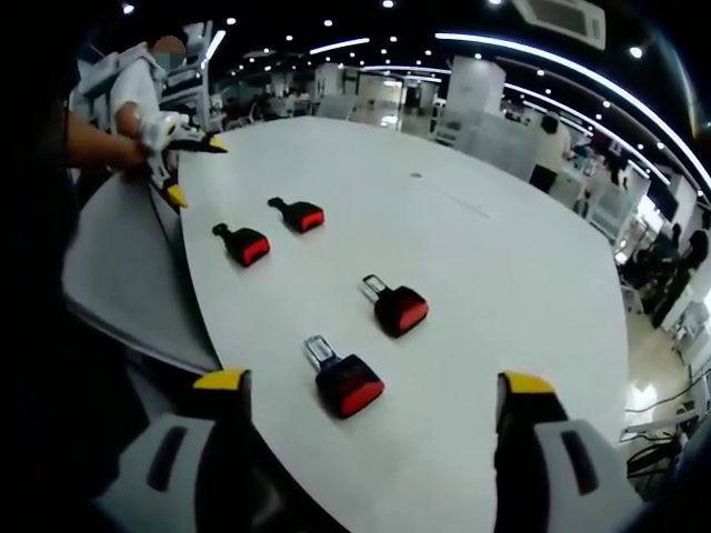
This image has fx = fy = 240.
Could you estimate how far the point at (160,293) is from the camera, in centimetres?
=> Approx. 21.8 cm
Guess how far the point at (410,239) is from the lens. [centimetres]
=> Approx. 39.3 cm
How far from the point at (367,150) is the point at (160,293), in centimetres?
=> Approx. 82.7 cm
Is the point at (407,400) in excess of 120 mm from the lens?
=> Yes
